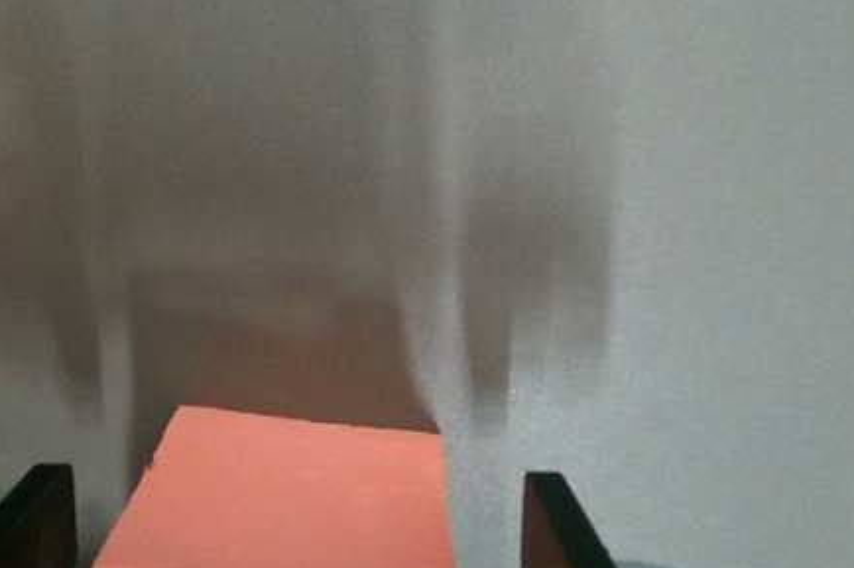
Looking at this frame, how far are the fingertips from the orange cube? Report lengths in millimetres. Reply in plain English.

Close to 40 mm.

